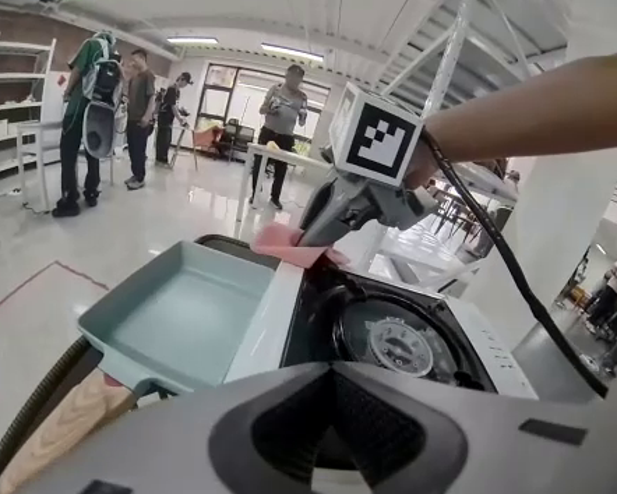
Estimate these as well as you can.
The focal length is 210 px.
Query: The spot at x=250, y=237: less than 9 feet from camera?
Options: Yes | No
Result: Yes
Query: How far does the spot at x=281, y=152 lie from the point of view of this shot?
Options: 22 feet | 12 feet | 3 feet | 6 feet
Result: 6 feet
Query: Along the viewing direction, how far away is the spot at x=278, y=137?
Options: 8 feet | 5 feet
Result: 8 feet
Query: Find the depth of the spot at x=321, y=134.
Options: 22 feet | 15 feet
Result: 15 feet
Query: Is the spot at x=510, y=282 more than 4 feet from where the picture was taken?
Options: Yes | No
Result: No
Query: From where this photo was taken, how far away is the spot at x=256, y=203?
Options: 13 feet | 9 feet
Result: 9 feet
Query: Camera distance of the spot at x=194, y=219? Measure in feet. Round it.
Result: 6 feet
